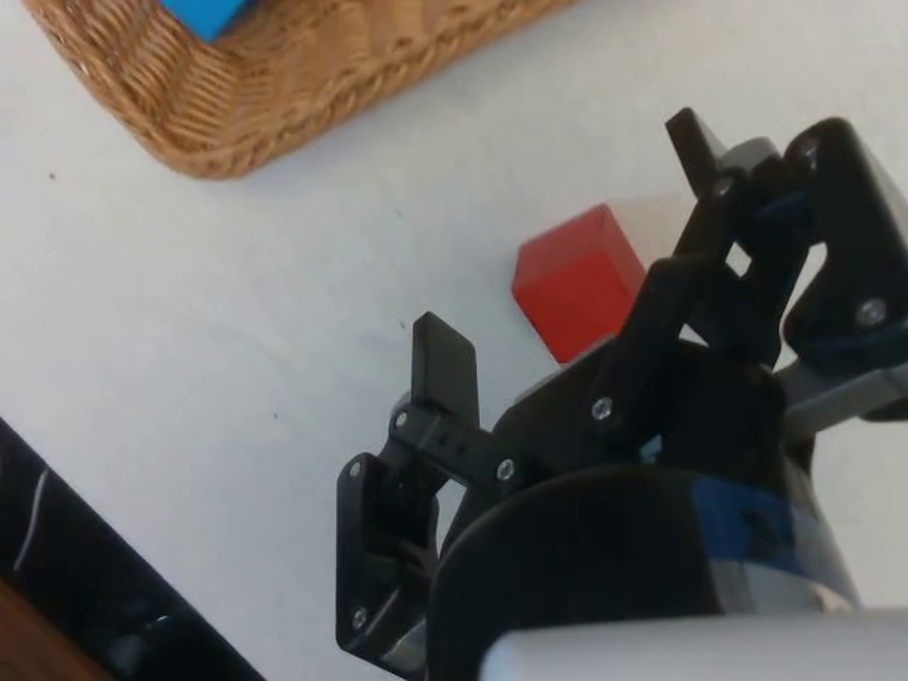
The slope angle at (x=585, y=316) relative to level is 1 deg.
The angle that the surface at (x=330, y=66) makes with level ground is 69 deg.
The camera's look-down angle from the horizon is 55 deg.
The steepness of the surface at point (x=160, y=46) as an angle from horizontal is 69 deg.
